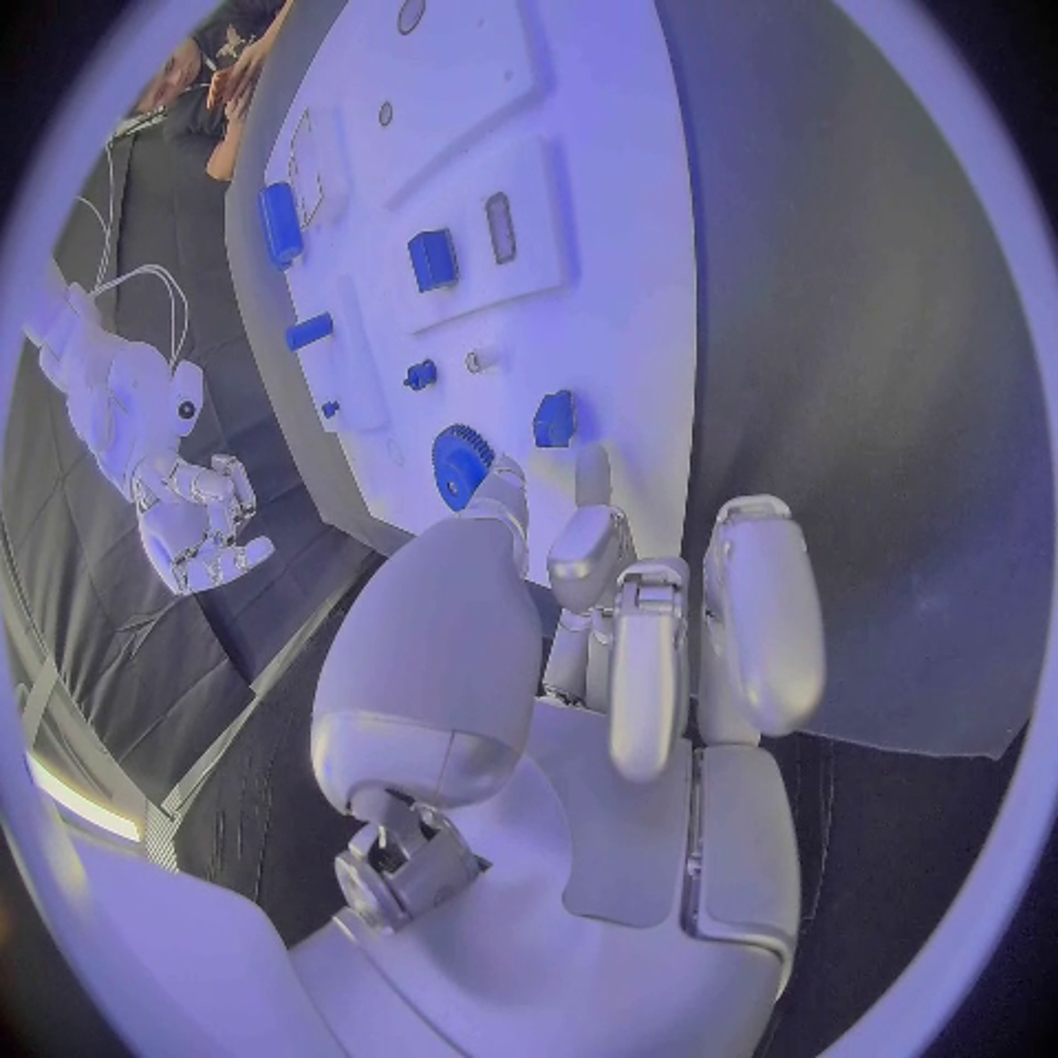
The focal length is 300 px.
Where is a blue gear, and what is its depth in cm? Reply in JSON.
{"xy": [459, 463], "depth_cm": 19.1}
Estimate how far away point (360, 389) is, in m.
0.220
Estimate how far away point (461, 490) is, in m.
0.197
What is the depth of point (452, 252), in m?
0.119
